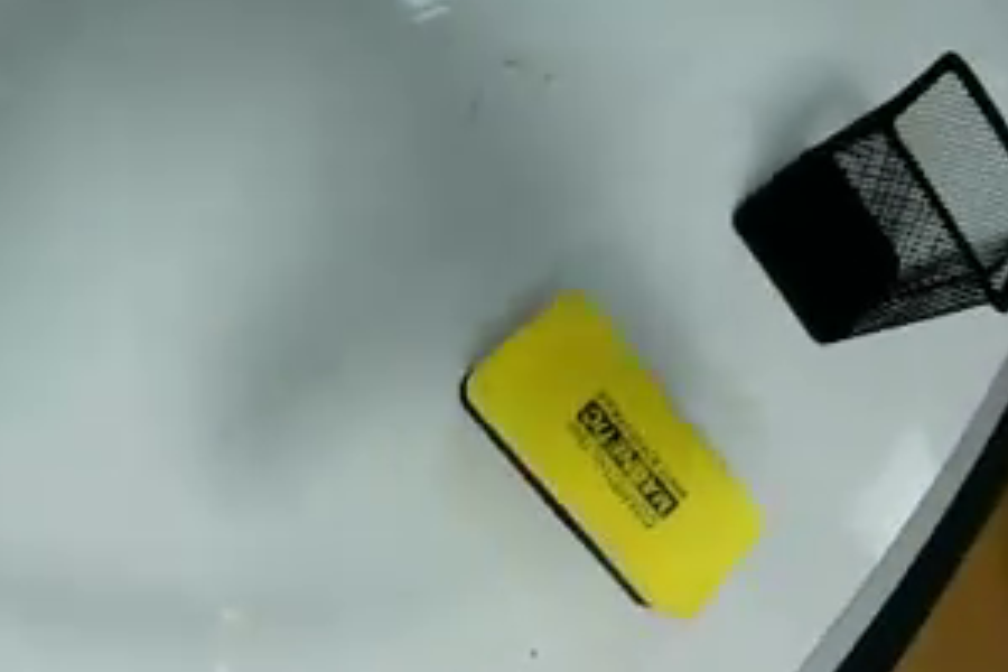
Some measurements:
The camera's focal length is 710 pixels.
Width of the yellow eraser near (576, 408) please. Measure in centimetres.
5.1 cm
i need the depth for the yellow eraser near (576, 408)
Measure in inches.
8.8 in
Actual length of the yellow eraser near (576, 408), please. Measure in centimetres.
11.0 cm
